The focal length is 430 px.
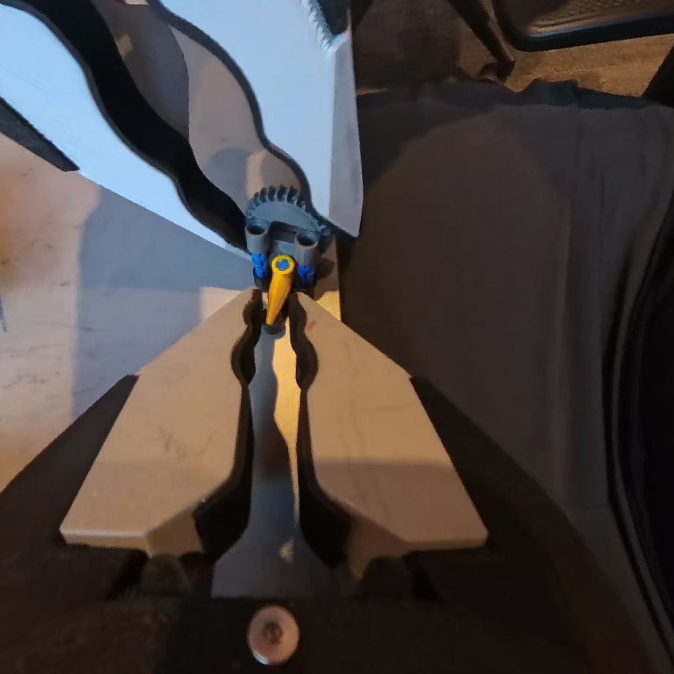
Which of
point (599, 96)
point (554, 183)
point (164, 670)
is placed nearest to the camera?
point (164, 670)

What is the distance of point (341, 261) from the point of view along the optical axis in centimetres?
24.9

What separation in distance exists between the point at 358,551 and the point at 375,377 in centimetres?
3.7

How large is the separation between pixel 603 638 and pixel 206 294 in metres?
0.139

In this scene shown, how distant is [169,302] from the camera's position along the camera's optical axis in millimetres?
155

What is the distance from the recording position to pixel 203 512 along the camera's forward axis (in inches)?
2.57

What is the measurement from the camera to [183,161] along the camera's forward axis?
0.112m

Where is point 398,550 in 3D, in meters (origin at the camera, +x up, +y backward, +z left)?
(-0.031, -0.065, -0.008)

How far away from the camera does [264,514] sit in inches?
5.44

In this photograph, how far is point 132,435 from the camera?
0.248 feet

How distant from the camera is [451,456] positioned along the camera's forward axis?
0.080m

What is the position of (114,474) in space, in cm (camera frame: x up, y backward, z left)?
(-2.4, -6.8, 3.9)

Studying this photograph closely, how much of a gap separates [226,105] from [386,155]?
0.122 m

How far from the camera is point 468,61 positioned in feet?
3.290

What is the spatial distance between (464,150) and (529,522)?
248 mm

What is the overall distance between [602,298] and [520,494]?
8.34 inches

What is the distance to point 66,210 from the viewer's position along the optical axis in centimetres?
16.2

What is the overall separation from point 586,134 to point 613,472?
190mm

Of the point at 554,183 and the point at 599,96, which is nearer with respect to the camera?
the point at 554,183

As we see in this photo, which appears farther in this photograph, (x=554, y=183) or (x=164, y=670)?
(x=554, y=183)

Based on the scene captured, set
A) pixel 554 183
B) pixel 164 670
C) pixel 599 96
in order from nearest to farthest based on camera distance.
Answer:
pixel 164 670, pixel 554 183, pixel 599 96

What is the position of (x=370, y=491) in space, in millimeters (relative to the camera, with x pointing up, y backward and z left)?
(-25, -72, -5)
